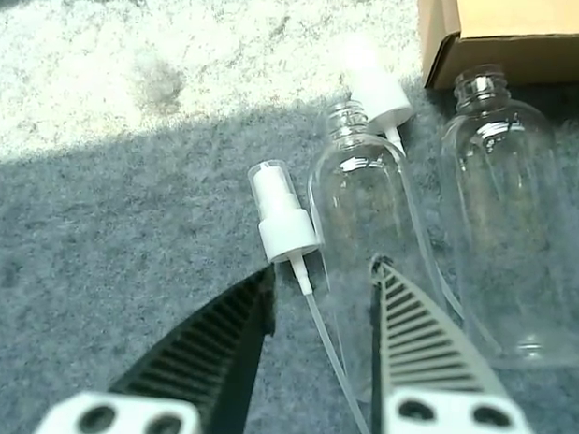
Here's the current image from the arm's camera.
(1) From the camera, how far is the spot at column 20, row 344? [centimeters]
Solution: 19.6 cm
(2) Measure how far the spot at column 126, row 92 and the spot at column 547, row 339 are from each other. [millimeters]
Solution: 218 mm
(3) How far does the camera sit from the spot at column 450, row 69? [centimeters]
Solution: 17.2 cm
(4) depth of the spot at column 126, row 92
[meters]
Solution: 0.210 m
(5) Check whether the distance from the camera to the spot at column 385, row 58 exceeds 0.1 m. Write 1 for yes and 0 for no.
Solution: 1
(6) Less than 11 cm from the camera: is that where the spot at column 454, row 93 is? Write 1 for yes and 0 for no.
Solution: 0
